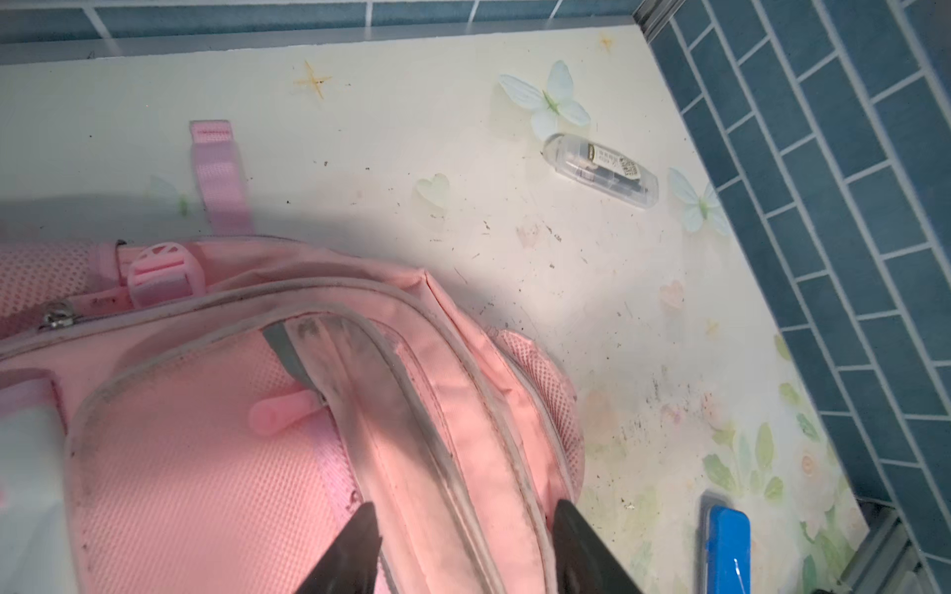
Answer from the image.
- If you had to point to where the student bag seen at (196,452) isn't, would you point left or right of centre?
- Right.
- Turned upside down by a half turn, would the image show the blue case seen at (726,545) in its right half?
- No.
